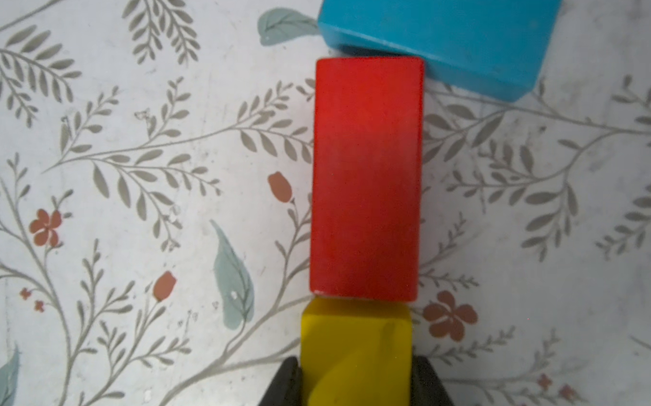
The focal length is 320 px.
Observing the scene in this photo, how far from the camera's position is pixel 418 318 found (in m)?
0.097

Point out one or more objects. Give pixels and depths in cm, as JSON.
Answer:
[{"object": "red block", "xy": [366, 177], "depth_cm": 8.6}, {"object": "teal block", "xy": [440, 4], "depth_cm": 8.0}, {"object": "yellow block", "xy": [356, 343], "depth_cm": 8.3}]

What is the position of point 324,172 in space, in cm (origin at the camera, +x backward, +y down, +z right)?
(-8.8, -0.8, 0.0)

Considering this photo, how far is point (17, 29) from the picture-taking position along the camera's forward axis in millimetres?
125

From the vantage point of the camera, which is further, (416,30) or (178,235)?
(178,235)

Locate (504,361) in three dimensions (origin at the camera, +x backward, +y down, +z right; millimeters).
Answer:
(-92, 44, 53)

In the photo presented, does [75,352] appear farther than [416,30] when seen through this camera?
Yes

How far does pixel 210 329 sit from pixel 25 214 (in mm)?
78

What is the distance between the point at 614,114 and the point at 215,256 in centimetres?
12.9

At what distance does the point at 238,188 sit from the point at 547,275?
0.098m

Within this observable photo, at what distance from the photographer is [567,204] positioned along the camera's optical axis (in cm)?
8.8

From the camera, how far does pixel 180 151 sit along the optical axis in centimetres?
11.3

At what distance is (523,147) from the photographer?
0.294 ft

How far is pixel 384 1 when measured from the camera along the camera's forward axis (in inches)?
3.29

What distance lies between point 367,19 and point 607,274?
9.6 centimetres

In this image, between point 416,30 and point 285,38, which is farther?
point 285,38

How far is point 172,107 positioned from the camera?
0.114 metres

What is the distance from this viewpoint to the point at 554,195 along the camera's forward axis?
88 millimetres
